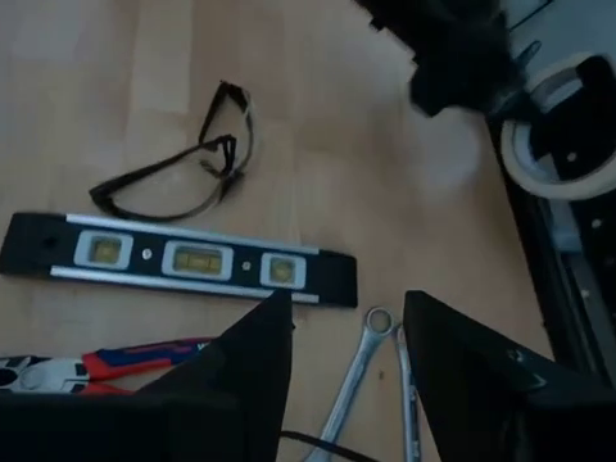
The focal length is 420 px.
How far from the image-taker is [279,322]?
0.085 meters

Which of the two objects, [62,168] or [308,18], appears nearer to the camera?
[62,168]

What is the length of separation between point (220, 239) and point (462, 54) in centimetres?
19.1

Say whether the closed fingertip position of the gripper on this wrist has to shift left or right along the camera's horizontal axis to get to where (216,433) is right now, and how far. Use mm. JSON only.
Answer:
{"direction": "left", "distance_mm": 21}

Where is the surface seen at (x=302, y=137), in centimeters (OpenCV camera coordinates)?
(-0.5, -7.9, 35.6)

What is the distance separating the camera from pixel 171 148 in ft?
1.034

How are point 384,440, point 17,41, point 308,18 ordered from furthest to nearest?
point 308,18 > point 17,41 > point 384,440

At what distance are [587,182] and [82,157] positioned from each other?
344 millimetres

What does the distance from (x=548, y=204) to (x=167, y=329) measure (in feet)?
1.130

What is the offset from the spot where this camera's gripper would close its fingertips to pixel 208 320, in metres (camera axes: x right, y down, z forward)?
(-0.075, 0.039, 0.165)

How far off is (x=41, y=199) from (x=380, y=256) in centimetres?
24.3

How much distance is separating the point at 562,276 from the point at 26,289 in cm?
40.6

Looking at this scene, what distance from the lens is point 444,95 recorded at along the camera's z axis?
26.1 cm

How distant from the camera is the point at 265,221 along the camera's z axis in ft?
1.032

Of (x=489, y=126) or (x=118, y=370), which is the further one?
(x=489, y=126)

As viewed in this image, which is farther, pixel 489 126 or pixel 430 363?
pixel 489 126

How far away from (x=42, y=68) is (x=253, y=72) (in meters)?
0.162

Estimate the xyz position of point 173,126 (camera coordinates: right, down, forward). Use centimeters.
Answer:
(-10.4, -8.1, 32.3)

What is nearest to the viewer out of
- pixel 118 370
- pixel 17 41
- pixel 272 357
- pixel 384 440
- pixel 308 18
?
pixel 272 357

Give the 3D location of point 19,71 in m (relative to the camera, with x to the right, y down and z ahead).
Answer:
(-0.210, -0.117, 0.303)

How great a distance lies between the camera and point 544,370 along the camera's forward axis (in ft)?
0.211

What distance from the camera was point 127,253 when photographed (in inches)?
10.40

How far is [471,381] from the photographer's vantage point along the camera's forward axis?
70mm

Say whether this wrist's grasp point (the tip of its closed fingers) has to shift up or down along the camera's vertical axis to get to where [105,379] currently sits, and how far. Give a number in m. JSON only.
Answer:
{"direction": "down", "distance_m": 0.063}

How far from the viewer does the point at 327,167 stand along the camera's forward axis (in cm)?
35.2

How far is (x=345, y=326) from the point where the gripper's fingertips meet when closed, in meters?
0.198

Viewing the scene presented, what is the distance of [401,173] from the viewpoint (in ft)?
1.224
